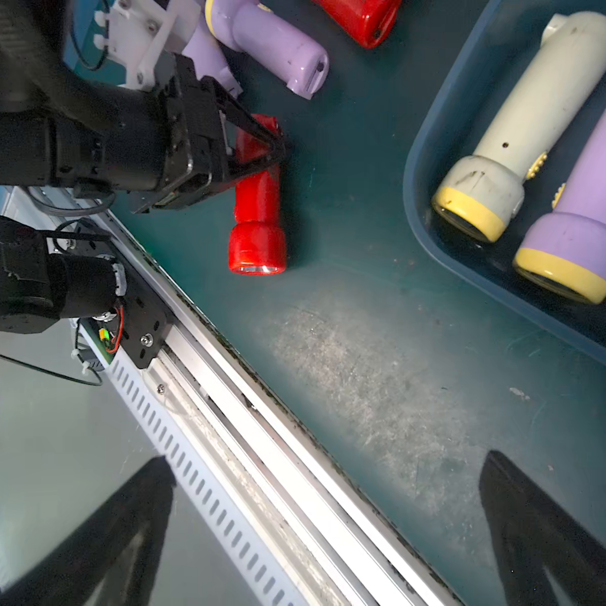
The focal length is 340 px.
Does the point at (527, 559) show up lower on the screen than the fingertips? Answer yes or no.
Yes.
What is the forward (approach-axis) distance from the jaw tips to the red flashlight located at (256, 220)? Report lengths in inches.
Around 8.1 in to go.
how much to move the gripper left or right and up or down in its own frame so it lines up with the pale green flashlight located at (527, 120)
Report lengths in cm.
The gripper should go 11.9 cm right and 8.1 cm up.
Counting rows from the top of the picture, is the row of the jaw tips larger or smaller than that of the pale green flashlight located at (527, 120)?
The row number is larger for the jaw tips.
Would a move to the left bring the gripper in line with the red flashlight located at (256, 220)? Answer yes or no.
yes
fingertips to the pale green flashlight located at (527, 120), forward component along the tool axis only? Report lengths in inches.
I'd say 5.9 in.
